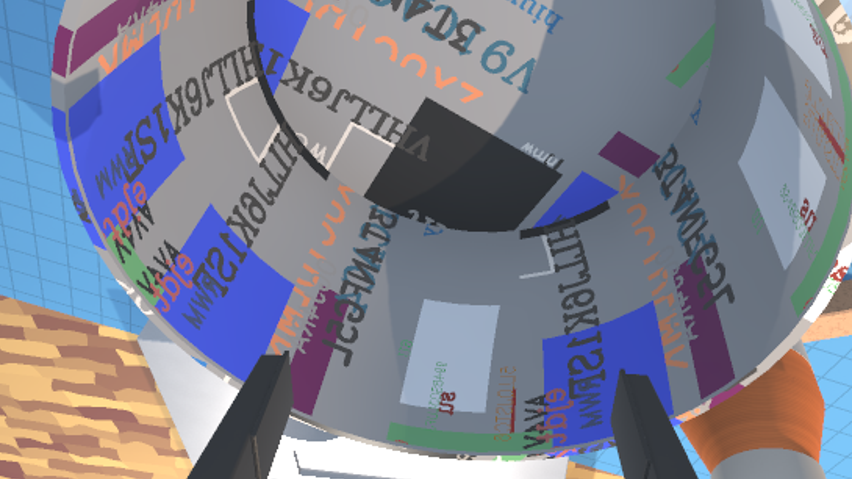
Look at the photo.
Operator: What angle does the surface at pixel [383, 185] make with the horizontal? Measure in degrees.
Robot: ~0°
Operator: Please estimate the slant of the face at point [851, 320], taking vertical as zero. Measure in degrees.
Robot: ~89°
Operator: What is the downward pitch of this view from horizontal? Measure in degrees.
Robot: ~49°
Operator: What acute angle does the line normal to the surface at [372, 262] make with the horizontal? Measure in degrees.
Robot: ~10°
